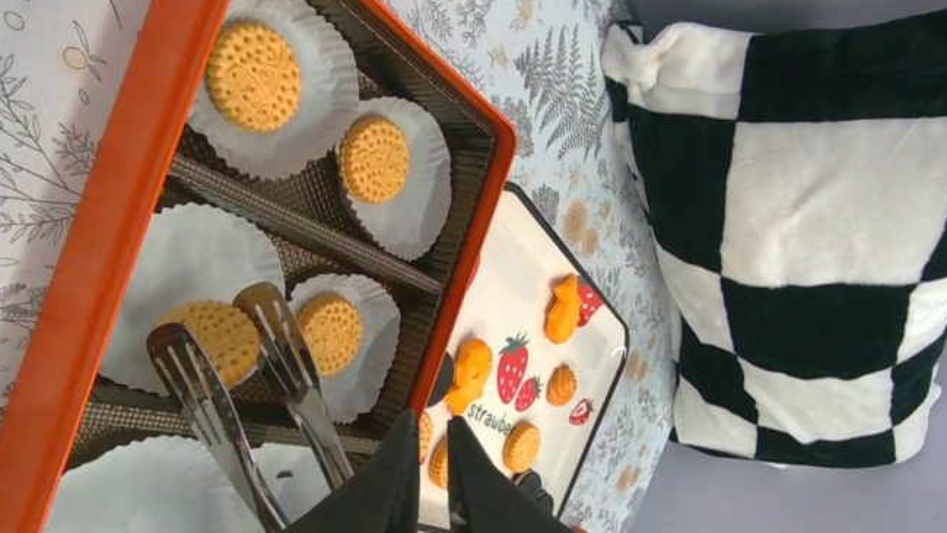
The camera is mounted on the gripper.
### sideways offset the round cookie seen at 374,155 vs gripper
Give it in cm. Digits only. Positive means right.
-3.8

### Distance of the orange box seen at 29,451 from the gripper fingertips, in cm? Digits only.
18.3

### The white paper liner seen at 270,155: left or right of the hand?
left

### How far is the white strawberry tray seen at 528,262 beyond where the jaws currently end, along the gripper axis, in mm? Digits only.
312

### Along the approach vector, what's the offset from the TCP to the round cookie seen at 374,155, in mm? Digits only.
228

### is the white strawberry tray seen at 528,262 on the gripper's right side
Yes.

